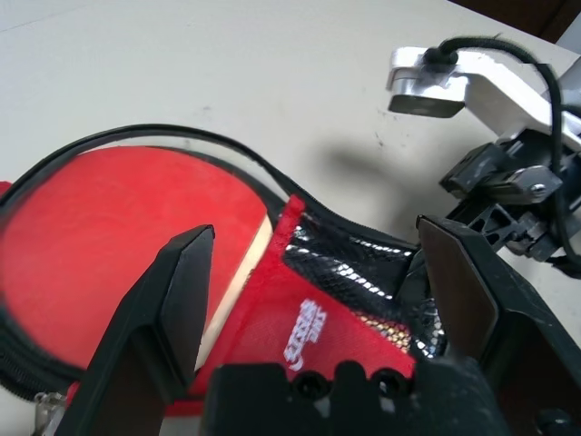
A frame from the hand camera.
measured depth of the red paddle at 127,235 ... 22.0 centimeters.
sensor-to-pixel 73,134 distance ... 29.1 centimeters.
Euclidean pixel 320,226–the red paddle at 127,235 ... 12.2 centimeters.
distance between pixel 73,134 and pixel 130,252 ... 14.2 centimeters.
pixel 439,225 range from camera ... 11.0 centimeters.
